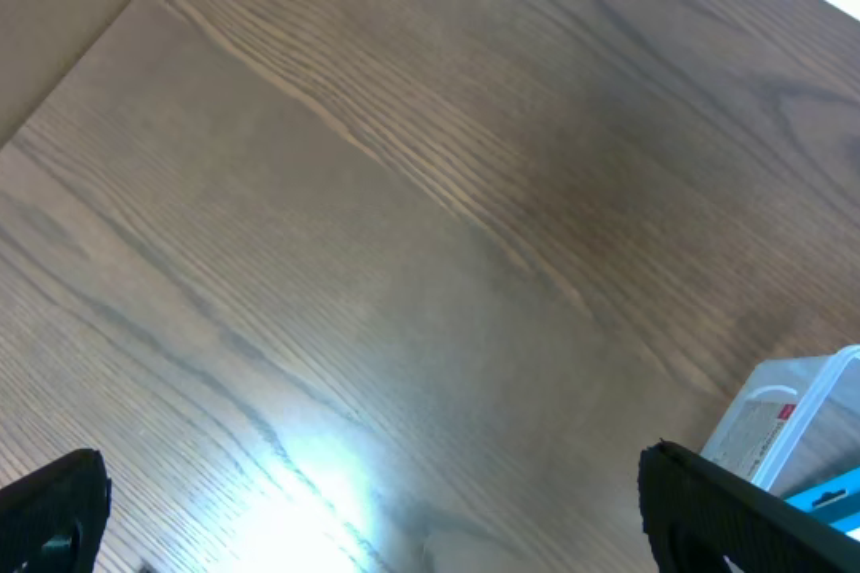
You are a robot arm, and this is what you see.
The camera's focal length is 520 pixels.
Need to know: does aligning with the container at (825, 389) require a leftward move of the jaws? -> nope
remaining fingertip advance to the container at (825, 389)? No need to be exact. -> I'd say 19 cm.
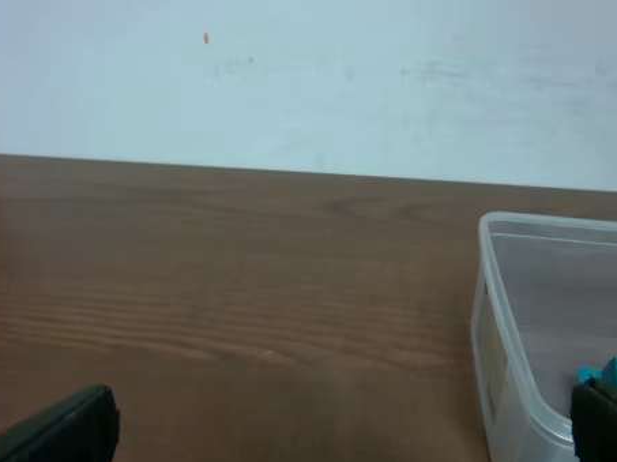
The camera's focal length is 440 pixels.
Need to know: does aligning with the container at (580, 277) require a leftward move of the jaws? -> nope
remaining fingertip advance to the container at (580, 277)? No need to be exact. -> I'd say 23 cm.
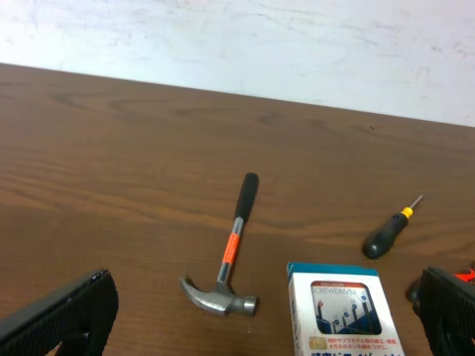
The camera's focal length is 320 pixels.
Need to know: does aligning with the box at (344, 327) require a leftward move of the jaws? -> nope
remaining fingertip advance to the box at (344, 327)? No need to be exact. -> I'd say 10 cm.
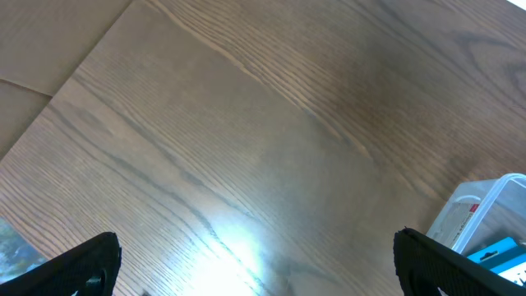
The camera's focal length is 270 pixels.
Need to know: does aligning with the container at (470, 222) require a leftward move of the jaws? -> nope
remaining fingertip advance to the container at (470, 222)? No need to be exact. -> I'd say 17 cm.
